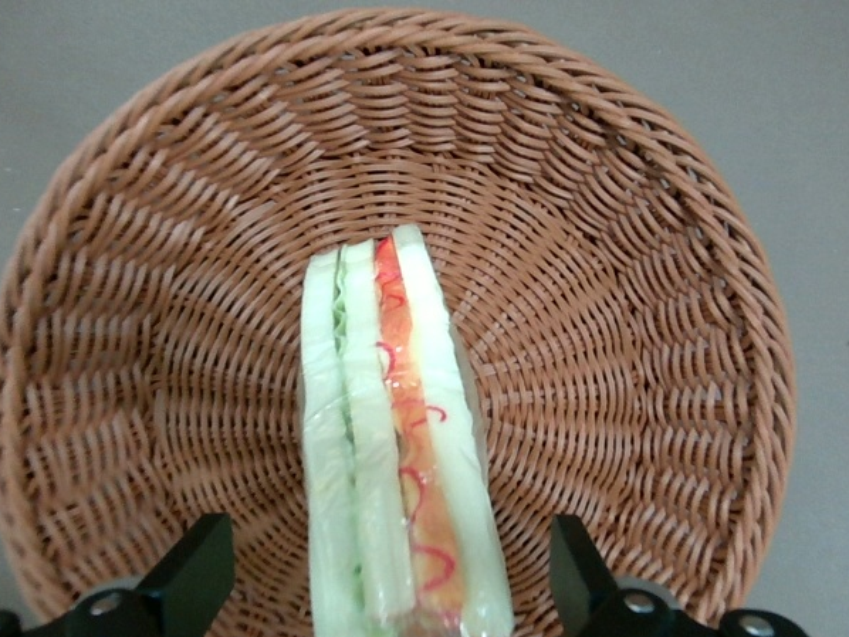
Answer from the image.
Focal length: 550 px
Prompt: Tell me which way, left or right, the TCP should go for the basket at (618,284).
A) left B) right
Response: B

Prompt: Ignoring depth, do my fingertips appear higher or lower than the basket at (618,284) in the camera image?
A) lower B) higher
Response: A

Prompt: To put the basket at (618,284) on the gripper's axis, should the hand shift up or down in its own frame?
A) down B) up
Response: B

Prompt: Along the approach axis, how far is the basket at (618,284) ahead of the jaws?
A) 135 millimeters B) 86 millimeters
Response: B

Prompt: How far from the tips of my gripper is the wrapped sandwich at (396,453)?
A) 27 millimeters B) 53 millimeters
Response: A

